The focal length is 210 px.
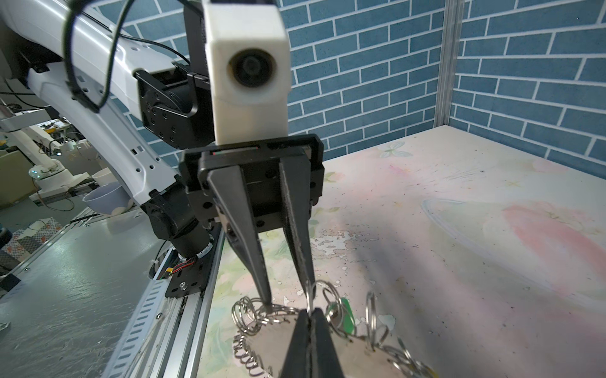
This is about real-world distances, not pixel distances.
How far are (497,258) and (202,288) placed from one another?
0.47 meters

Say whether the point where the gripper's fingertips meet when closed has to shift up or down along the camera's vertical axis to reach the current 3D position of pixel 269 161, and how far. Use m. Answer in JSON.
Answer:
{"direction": "up", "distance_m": 0.071}

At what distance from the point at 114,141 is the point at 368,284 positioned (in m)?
0.41

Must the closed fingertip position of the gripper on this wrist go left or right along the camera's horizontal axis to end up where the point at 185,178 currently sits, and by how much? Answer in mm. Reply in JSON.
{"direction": "left", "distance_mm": 74}

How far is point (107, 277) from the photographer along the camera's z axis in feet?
1.49

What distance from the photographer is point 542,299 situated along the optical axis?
252mm

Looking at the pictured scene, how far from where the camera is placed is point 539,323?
0.773 ft

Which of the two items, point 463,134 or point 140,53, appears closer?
point 140,53

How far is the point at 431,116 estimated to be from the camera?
0.74m

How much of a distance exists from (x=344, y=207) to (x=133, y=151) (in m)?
0.38

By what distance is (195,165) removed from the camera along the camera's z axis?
5.14 inches

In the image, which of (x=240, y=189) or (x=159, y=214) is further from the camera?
(x=159, y=214)

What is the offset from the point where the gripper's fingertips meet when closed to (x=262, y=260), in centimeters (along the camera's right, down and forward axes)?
(-2.1, -2.2, 1.0)

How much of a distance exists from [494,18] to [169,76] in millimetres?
714

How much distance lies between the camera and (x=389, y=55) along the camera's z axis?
2.050 ft

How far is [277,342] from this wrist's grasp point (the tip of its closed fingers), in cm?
2.8

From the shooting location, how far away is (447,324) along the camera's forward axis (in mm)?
253

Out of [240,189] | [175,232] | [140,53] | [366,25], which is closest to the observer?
[240,189]

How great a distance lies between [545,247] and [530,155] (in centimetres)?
28.2

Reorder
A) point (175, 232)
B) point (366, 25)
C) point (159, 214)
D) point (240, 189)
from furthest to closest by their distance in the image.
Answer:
point (366, 25)
point (175, 232)
point (159, 214)
point (240, 189)

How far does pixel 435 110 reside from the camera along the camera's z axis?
0.73 m

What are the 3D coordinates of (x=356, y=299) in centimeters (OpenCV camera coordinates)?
(6.8, 13.4, 30.1)

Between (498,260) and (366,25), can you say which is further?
(366,25)

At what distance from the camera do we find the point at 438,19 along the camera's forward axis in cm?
60.3

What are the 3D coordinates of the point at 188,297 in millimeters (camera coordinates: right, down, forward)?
(-207, 161, 369)

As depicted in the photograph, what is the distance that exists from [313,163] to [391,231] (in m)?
0.29

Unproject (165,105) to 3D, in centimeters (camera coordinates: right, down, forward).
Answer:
(-12.8, -7.7, 19.1)
